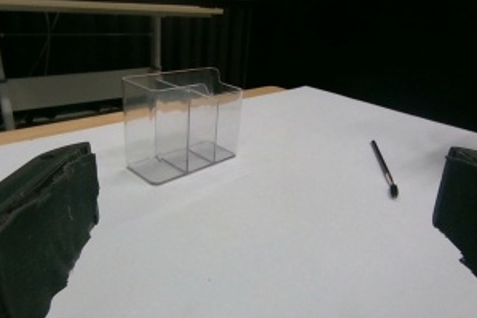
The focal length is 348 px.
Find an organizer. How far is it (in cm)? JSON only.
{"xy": [184, 123], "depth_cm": 35.8}
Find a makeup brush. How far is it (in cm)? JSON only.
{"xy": [383, 170], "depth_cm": 43.7}
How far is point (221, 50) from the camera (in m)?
2.767
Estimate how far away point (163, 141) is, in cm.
34.9
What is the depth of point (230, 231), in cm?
30.3
